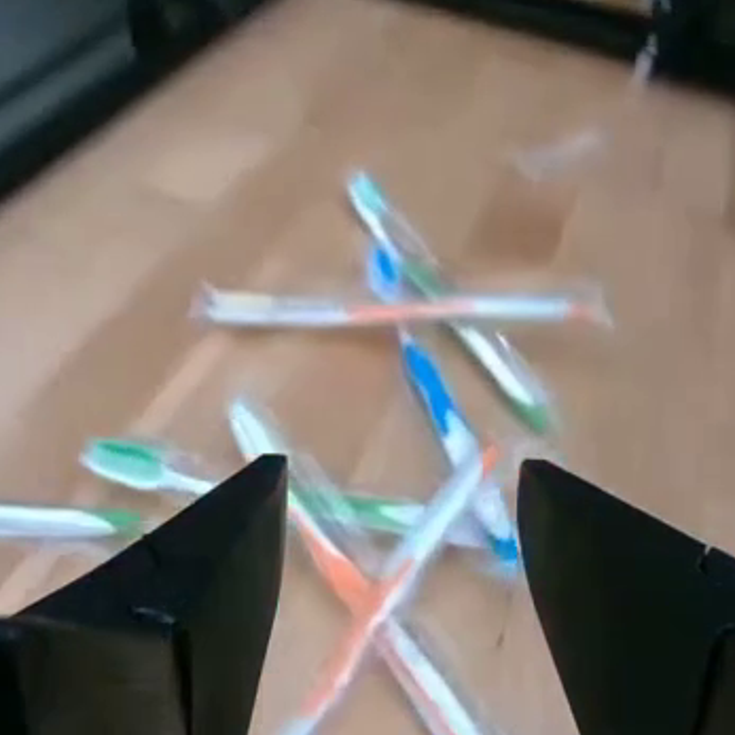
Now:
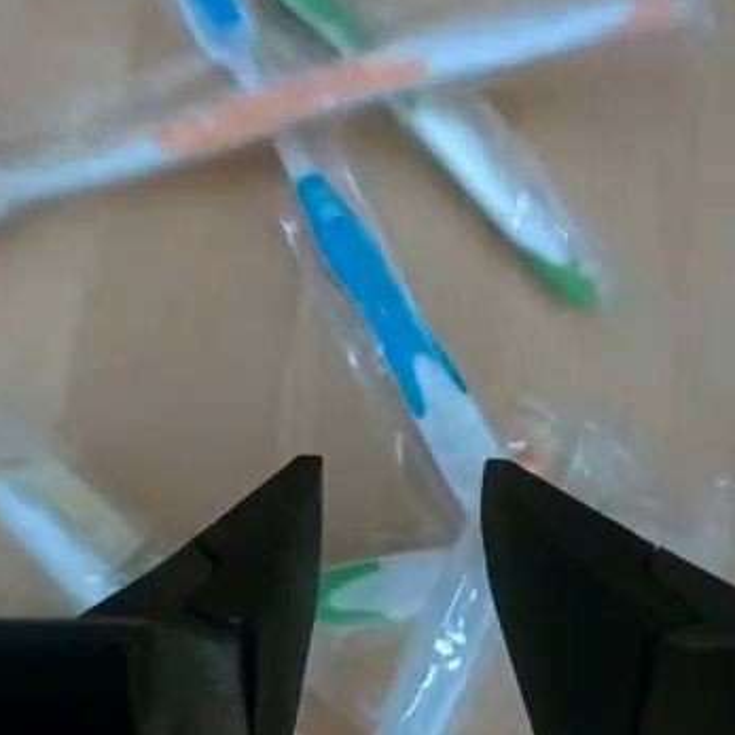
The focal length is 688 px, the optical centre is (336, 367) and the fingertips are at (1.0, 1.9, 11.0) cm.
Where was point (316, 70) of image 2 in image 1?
[420, 303]
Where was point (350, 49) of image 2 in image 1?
[440, 300]
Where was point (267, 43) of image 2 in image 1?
[403, 292]
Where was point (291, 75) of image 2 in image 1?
[409, 302]
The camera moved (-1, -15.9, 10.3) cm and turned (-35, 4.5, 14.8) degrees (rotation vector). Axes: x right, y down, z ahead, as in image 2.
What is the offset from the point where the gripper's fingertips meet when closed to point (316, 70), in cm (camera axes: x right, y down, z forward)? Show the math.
Match in image 1: (420, 303)
Lens distortion: small
Corrected for the turn = (420, 303) rotated by (35, -4.5, -14.8) degrees = (290, -230)
Shift in y = -230 - 70 = -300 px
Pixels from centre = -230 - 367 = -597 px
Depth = (focal length × move down - pixels from centre × move ahead) / shift = (688 × (-15.9) - (-597) × 10.3) / (-300) = (-10939.2 - (-6149.1)) / (-300) = -4790.1 / (-300) = 16.0 cm
Right of the camera = (x - centre x) × depth / focal length = (316 - 336) × 16.0 / 688 = -0.5 cm
Down from the camera = (y - centre y) × depth / focal length = (70 - 367) × 16.0 / 688 = -6.9 cm
From the fingertips = (right, down, depth) - fingertips = (-0.5, -6.9, 16.0) - (1.0, 1.9, 11.0) = (-1.5, -8.8, 5.0) cm
Between the fingers? no
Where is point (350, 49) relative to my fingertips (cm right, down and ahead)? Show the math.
Match in image 1: (440, 300)
Lens distortion: small
Corrected for the turn = (440, 300) rotated by (35, -4.5, -14.8) degrees = (314, -242)
Shift in y = -242 - 49 = -291 px
Pixels from centre = -242 - 367 = -609 px
Depth = (focal length × move down - pixels from centre × move ahead) / shift = (688 × (-15.9) - (-609) × 10.3) / (-291) = (-10939.2 - (-6272.7)) / (-291) = -4666.5 / (-291) = 16.0 cm
Right of the camera = (x - centre x) × depth / focal length = (350 - 336) × 16.0 / 688 = 0.3 cm
Down from the camera = (y - centre y) × depth / focal length = (49 - 367) × 16.0 / 688 = -7.4 cm
From the fingertips = (right, down, depth) - fingertips = (0.3, -7.4, 16.0) - (1.0, 1.9, 11.0) = (-0.7, -9.3, 5.0) cm
Between the fingers? no
